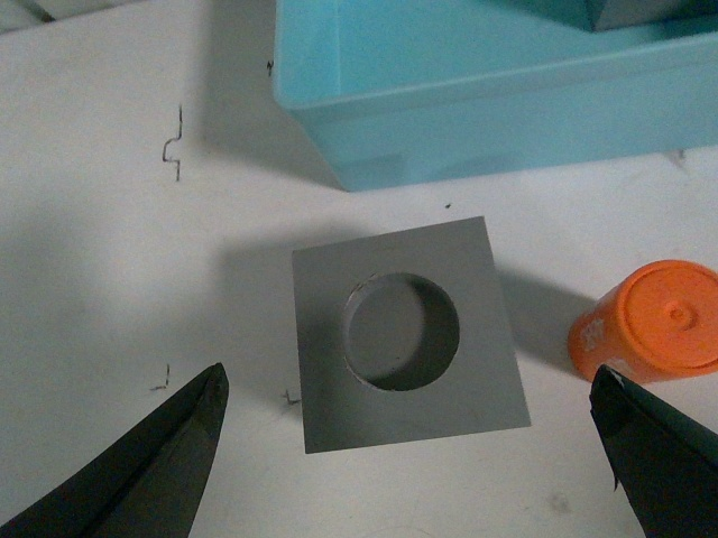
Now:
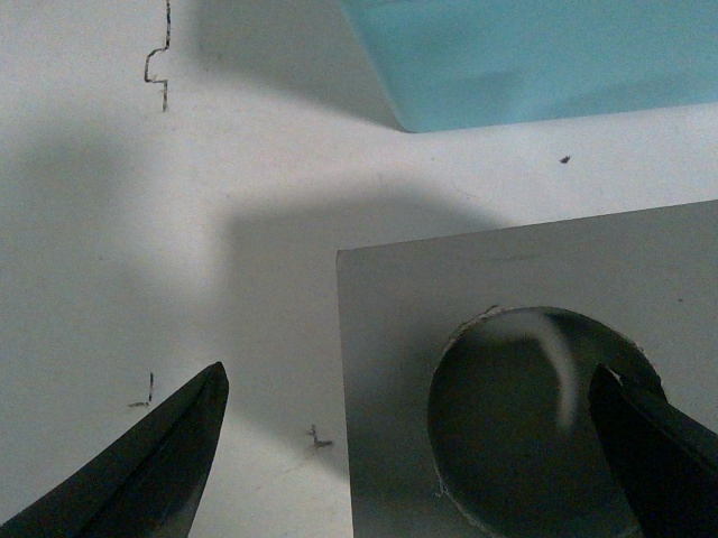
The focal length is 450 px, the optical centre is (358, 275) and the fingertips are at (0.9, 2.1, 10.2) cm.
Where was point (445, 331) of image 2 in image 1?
[350, 288]
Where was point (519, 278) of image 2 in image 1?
[388, 259]
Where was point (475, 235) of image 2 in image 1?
[365, 239]
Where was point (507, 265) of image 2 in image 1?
[381, 252]
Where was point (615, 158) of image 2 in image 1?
[475, 203]
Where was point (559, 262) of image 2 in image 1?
[407, 249]
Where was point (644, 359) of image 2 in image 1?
[446, 294]
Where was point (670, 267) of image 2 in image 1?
[461, 249]
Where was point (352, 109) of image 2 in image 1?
[311, 177]
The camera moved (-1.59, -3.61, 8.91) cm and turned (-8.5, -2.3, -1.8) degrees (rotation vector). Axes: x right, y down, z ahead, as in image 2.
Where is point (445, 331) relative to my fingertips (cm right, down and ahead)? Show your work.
Same point in image 1: (350, 288)
Lens distortion: small
With the camera's turn undone = (350, 288) rotated by (8.5, 2.3, 1.8) degrees = (369, 221)
Parallax in y = 221 - 331 = -110 px
Pixels from centre = 221 - 275 = -54 px
Depth = (focal length × move down - pixels from centre × move ahead) / parallax = (450 × (-3.61) - (-54) × 8.91) / (-110) = (-1624.5 - (-481.14)) / (-110) = -1143.36 / (-110) = 10.4 cm
Right of the camera = (x - centre x) × depth / focal length = (445 - 358) × 10.4 / 450 = 2.0 cm
Down from the camera = (y - centre y) × depth / focal length = (331 - 275) × 10.4 / 450 = 1.3 cm
Offset = (right, down, depth) - fingertips = (2.0, 1.3, 10.4) - (0.9, 2.1, 10.2) = (1.1, -0.8, 0.2) cm
Would the fingertips close on that exact spot? maybe
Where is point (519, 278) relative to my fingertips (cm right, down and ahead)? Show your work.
Same point in image 1: (388, 259)
Lens distortion: small
With the camera's turn undone = (388, 259) rotated by (8.5, 2.3, 1.8) degrees = (408, 192)
Parallax in x = 408 - 519 = -111 px
Pixels from centre = 408 - 358 = 50 px
Depth = (focal length × move right - pixels from centre × move ahead) / parallax = (450 × (-1.59) - 50 × 8.91) / (-111) = (-715.5 - 445.5) / (-111) = -1161 / (-111) = 10.5 cm
Right of the camera = (x - centre x) × depth / focal length = (519 - 358) × 10.5 / 450 = 3.8 cm
Down from the camera = (y - centre y) × depth / focal length = (278 - 275) × 10.5 / 450 = 0.1 cm
Offset = (right, down, depth) - fingertips = (3.8, 0.1, 10.5) - (0.9, 2.1, 10.2) = (2.9, -2.0, 0.3) cm
Would the fingertips close on that exact spot? maybe
